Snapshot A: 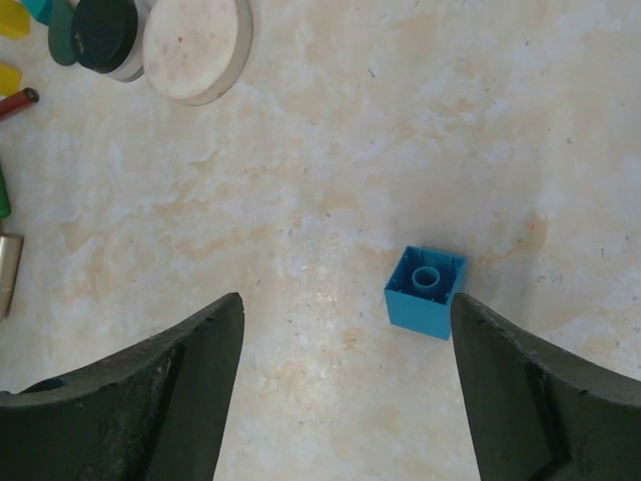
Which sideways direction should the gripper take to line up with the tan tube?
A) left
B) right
A
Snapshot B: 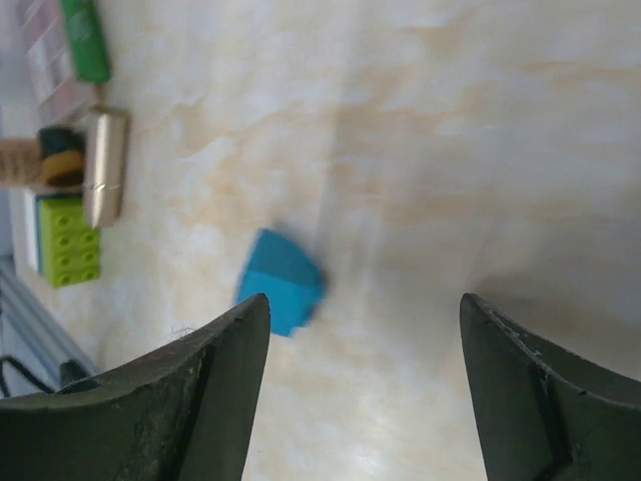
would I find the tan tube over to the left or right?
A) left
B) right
A
